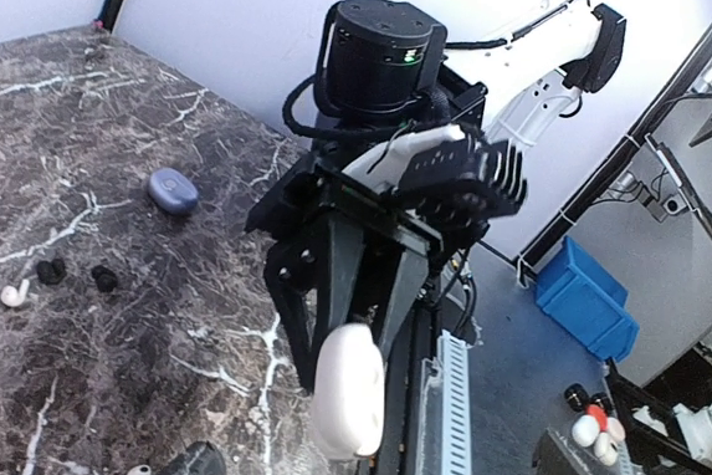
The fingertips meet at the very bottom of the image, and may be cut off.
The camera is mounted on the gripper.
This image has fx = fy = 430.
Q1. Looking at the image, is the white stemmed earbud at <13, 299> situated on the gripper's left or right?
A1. left

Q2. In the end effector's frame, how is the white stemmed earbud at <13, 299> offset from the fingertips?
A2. left 10.7 in; down 2.0 in; forward 5.4 in

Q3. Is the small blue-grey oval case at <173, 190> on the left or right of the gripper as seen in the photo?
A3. left

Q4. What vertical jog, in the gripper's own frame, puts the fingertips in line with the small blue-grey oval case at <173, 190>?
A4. down 1.4 in

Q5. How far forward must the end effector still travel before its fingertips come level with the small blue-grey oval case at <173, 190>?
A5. 13.3 in

